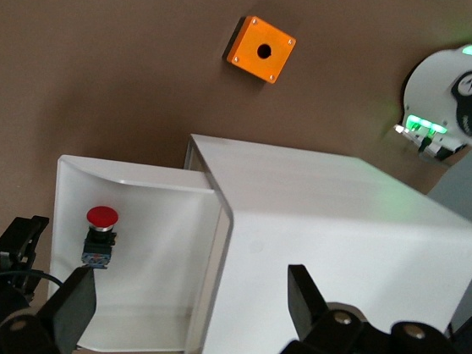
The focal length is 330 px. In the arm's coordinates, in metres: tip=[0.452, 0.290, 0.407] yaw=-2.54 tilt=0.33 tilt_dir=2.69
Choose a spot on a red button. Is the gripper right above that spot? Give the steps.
Red button: pixel (101, 216)
Where the gripper would land: (161, 91)
Offset right in the picture ≈ -0.089 m
Offset up in the picture ≈ -0.114 m
Picture right, in the arm's axes = (cos(yaw), sin(yaw)) = (cos(-2.54), sin(-2.54)) = (-0.824, -0.566)
Picture up, in the arm's axes = (-sin(yaw), cos(yaw)) = (0.566, -0.824)
Move = offset right · picture right + offset up · picture up = -0.089 · (-0.824, -0.566) + (-0.114) · (0.566, -0.824) = (0.009, 0.144) m
New position = tip + move = (0.452, 0.290) + (0.009, 0.144) = (0.461, 0.434) m
Length of the move = √(0.009² + 0.144²) = 0.144 m
Lined up (within 0.02 m)? 0.144 ≥ 0.02, so no
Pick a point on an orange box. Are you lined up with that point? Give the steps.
Orange box: pixel (260, 49)
Where the gripper would land: (161, 91)
Offset right in the picture ≈ 0.154 m
Offset up in the picture ≈ 0.067 m
Picture right, in the arm's axes = (cos(yaw), sin(yaw)) = (cos(-2.54), sin(-2.54)) = (-0.824, -0.566)
Picture up, in the arm's axes = (-sin(yaw), cos(yaw)) = (0.566, -0.824)
Move = offset right · picture right + offset up · picture up = 0.154 · (-0.824, -0.566) + 0.067 · (0.566, -0.824) = (-0.089, -0.142) m
New position = tip + move = (0.452, 0.290) + (-0.089, -0.142) = (0.363, 0.148) m
Length of the move = √((-0.089)² + (-0.142)²) = 0.168 m
Lined up (within 0.02 m)? 0.168 ≥ 0.02, so no
